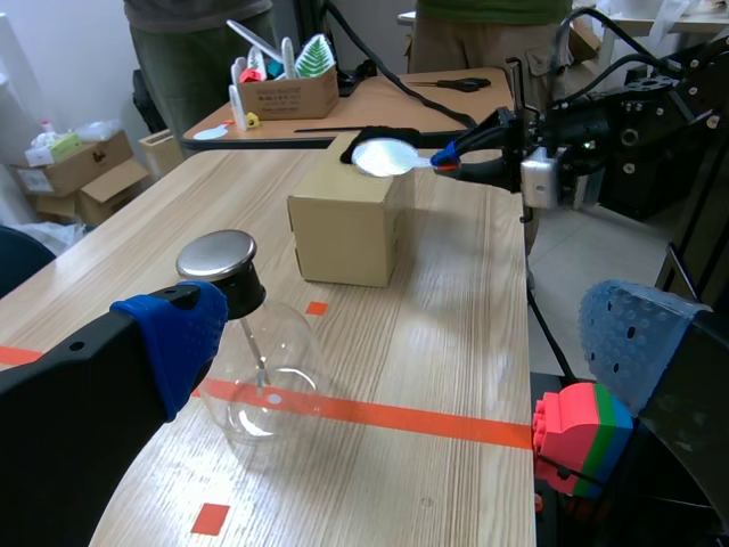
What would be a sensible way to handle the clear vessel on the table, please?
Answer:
Gently, as it may break
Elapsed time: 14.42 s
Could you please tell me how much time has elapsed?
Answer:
The elapsed time is 14.42 s.
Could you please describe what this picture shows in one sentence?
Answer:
A gripper with blue-tipped fingers is near a clear glass vessel on a wooden table, while another robot arm holds a white spoon-like object near a cardboard box and two people stand in the background.
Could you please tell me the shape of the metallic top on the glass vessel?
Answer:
Round and flat
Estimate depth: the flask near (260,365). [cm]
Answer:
30.5 cm
